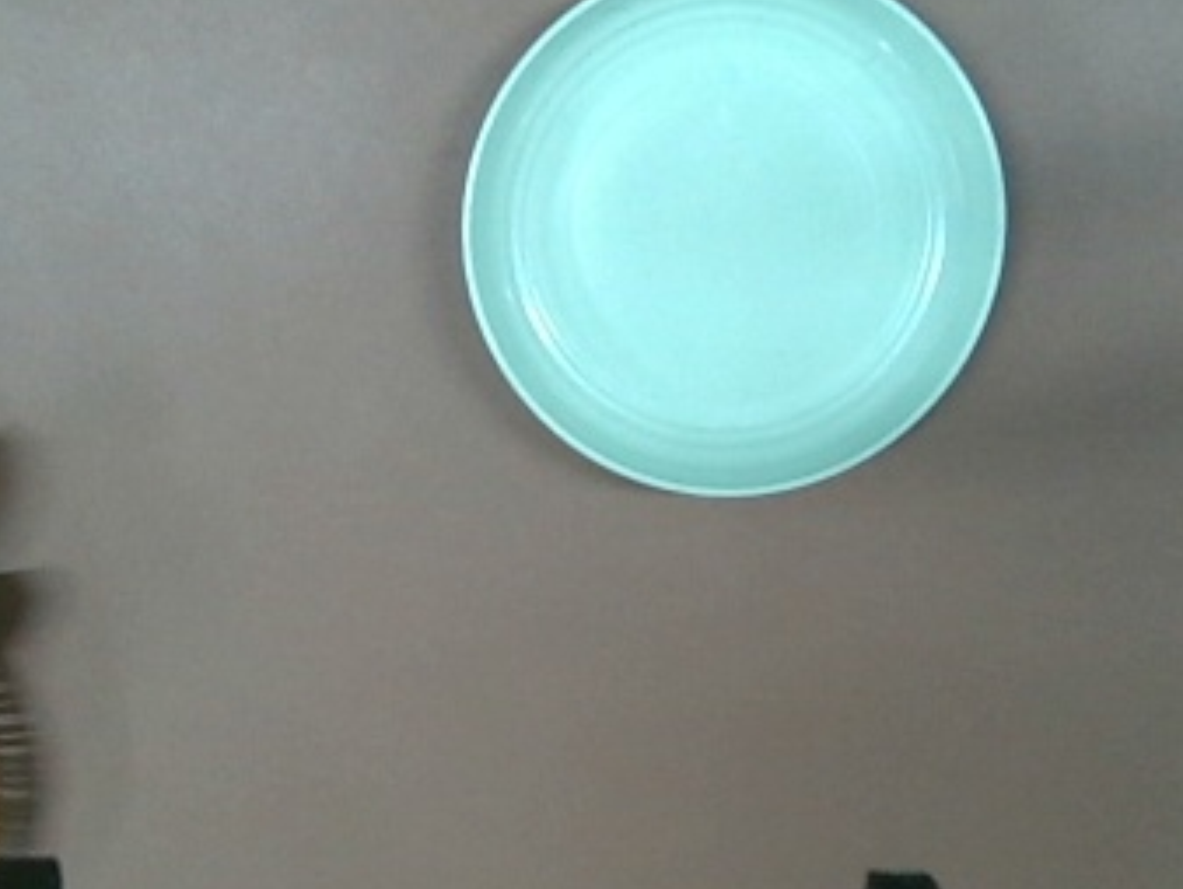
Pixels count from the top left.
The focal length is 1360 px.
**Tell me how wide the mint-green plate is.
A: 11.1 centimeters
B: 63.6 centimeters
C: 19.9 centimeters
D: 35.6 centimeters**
C: 19.9 centimeters

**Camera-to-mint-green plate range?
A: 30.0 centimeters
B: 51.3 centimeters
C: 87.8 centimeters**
B: 51.3 centimeters

